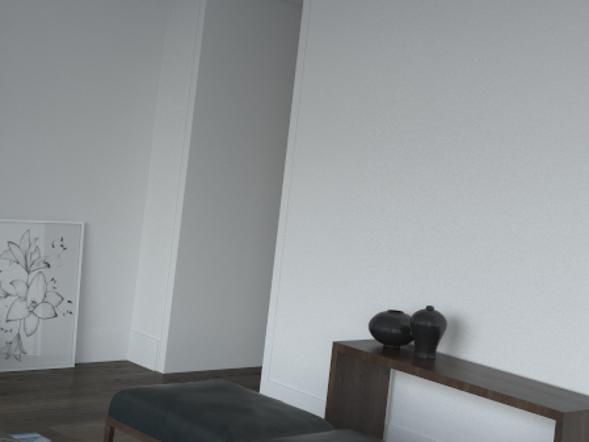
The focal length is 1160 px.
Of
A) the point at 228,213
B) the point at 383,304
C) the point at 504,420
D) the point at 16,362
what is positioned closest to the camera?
the point at 504,420

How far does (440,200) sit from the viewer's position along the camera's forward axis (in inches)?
223

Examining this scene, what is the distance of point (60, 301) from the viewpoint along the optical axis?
725 cm

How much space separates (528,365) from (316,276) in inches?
58.4

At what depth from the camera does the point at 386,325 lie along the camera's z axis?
5.50m

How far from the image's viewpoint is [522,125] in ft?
17.3

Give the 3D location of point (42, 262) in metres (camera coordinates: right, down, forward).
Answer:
(-1.51, 0.24, 7.16)

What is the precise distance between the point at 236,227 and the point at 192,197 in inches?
16.3

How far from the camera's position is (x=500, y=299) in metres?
5.36

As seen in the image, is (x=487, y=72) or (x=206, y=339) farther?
(x=206, y=339)

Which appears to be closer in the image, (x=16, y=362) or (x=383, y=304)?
(x=383, y=304)

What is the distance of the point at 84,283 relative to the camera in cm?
742

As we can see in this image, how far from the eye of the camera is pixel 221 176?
7480mm

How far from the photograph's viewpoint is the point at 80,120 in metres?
7.24

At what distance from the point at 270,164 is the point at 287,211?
124cm

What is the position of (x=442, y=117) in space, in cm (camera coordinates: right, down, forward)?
(73, -51, 566)

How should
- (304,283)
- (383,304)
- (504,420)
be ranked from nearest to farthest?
(504,420), (383,304), (304,283)

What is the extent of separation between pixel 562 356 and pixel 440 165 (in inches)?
44.4

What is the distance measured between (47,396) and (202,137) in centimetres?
184

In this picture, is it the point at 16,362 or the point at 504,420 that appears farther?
the point at 16,362

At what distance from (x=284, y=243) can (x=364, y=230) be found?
2.13 feet

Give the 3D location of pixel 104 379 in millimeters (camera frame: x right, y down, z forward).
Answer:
(-1116, 927, 7087)

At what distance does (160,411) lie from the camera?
478 centimetres
